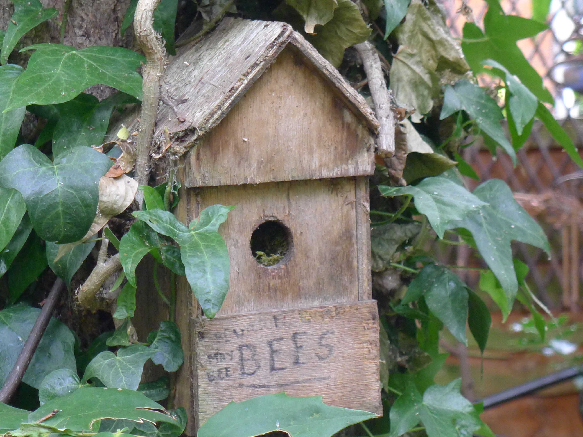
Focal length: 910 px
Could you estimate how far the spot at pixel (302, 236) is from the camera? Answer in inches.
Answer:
24.9 in
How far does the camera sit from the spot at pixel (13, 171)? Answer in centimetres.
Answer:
57.4 cm
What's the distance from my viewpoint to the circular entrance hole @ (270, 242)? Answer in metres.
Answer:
0.693 m
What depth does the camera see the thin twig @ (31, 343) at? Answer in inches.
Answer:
25.7 in
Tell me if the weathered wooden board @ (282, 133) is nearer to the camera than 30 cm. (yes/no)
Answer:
No
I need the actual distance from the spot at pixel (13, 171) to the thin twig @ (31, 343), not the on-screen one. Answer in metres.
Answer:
0.142 m
